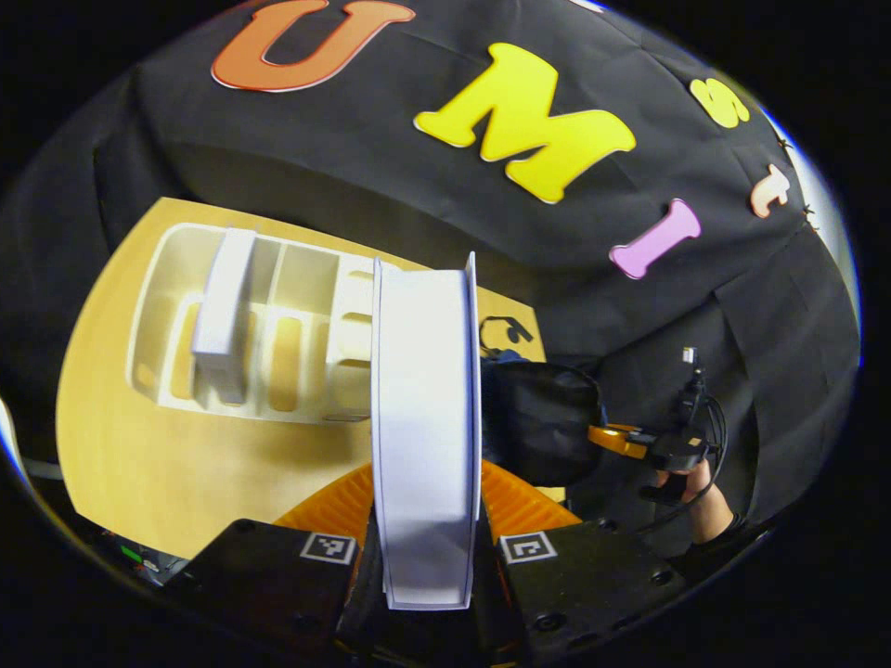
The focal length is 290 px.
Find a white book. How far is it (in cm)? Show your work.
Pixel: (427, 418)
Edges: (372, 435), (481, 432)
Apparent span = √((481 − 372)² + (435 − 432)²) = 109 px
True span ≈ 4.1 cm
Depth = focal length × true span / apparent span = 290 × 4.1 / 109 = 10.9 cm
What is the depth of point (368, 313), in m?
0.384
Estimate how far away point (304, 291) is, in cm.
42.3
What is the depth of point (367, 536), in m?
0.076
